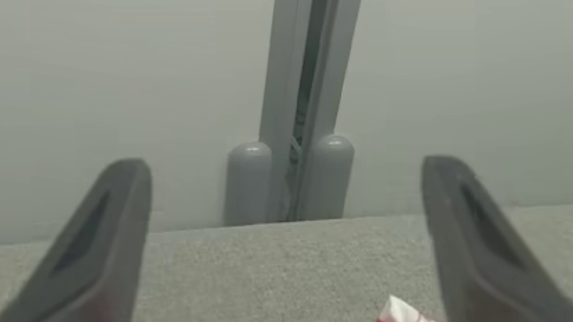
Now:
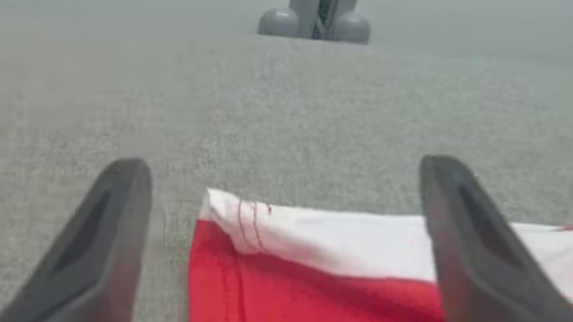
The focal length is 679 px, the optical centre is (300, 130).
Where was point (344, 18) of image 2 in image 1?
[323, 142]
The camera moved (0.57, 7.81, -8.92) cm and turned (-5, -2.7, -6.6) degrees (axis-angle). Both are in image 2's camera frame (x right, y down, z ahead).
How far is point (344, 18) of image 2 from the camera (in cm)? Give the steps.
Same point in image 1: (323, 142)
Lens distortion: small
Corrected for the turn = (323, 142) rotated by (5, 2.7, 6.6) degrees = (357, 87)
Shift in y = 87 − 18 = 69 px
Pixels from centre = 87 − 130 = -43 px
Depth = (focal length × move down − pixels from centre × move ahead) / shift = (679 × 7.81 − (-43) × (-8.92)) / 69 = (5302.99 − 383.56) / 69 = 4919.43 / 69 = 71.3 cm
